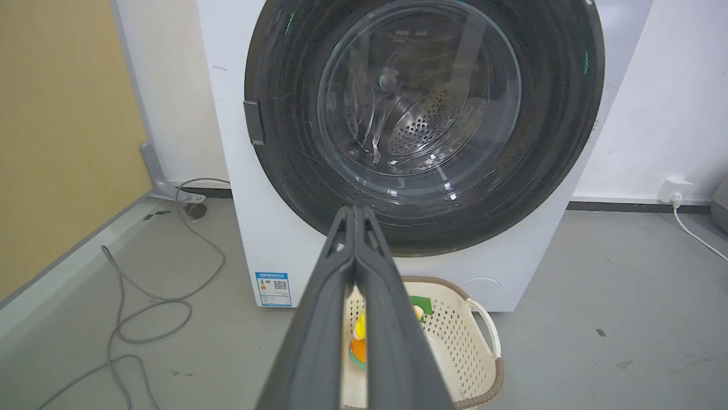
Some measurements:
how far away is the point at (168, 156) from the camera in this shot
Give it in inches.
approx. 41.1 in
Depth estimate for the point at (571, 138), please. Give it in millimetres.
approx. 401 mm
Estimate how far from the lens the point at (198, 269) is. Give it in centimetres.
approx. 80.2 cm
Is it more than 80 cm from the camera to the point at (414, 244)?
no
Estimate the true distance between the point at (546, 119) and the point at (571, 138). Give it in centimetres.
approx. 4.5 cm
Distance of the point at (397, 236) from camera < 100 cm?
yes
